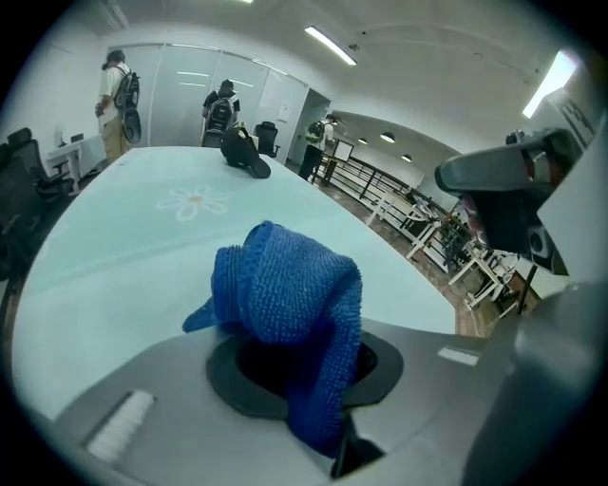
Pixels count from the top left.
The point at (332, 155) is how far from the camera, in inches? Approximately 121.5 inches.
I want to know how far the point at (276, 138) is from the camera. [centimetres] It's 318.4 centimetres away.
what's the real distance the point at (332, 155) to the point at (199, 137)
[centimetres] 296.1 centimetres
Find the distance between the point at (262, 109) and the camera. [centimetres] Close to 247.4 centimetres.
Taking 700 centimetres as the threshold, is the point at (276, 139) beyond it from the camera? no
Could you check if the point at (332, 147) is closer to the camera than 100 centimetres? no
